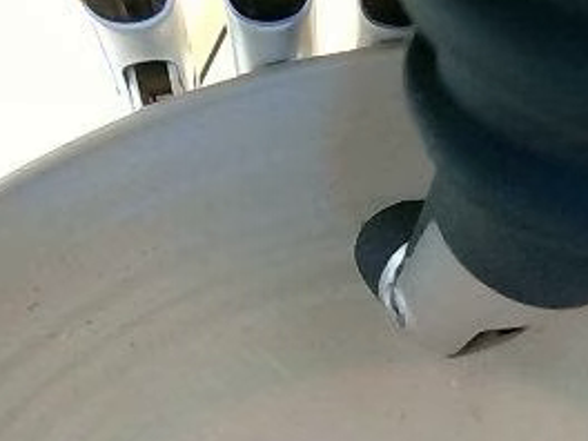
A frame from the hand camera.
How far away from the viewer does point 384,14 sit? 12cm
Point 555,154 — depth? 7cm
camera to point 430,232 longer than camera to point 181,350? Answer yes or no. no
